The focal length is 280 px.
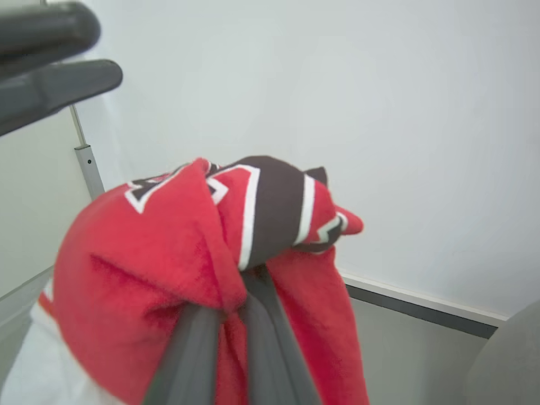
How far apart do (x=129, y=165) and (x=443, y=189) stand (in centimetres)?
90.0

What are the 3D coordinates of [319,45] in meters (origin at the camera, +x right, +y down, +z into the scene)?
(0.090, -0.294, 0.551)

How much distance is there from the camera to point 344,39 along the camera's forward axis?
0.531 m

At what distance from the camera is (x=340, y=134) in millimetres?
602

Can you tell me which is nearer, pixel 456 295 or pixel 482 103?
pixel 482 103

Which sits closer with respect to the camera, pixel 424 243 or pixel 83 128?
pixel 424 243

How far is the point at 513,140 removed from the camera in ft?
1.617

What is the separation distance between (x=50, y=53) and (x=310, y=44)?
1.889 feet

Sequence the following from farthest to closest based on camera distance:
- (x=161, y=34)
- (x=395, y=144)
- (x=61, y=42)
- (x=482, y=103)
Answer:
(x=161, y=34)
(x=395, y=144)
(x=482, y=103)
(x=61, y=42)

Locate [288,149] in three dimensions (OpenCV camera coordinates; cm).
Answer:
(4.2, -12.2, 66.2)

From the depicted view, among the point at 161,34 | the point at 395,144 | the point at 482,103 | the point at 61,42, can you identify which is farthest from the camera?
the point at 161,34

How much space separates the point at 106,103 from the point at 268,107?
560 millimetres

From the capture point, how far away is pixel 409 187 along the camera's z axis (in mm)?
589

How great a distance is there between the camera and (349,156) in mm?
613

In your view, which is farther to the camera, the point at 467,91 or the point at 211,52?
the point at 211,52

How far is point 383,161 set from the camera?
59.1cm

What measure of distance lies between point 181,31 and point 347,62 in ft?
1.275

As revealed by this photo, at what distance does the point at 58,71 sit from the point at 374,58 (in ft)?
1.783

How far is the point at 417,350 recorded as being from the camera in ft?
1.996

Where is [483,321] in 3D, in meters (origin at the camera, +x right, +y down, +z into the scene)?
(0.472, 0.264, 0.628)

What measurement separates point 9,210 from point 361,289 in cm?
90.5

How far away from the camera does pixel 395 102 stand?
540 millimetres

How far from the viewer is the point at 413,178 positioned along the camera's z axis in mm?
581
